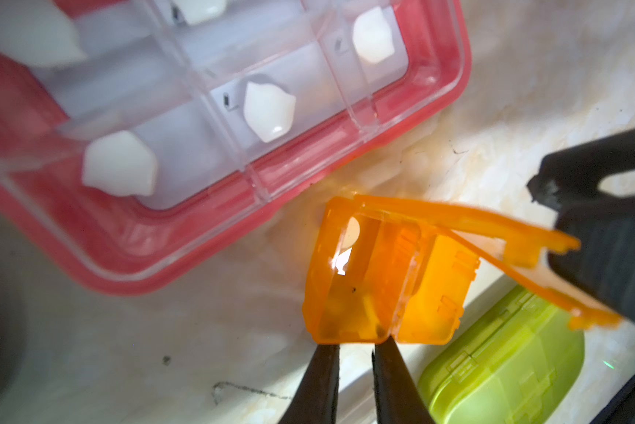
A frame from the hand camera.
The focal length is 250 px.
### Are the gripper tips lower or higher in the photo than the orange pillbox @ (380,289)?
lower

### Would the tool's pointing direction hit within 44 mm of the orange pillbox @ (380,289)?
yes

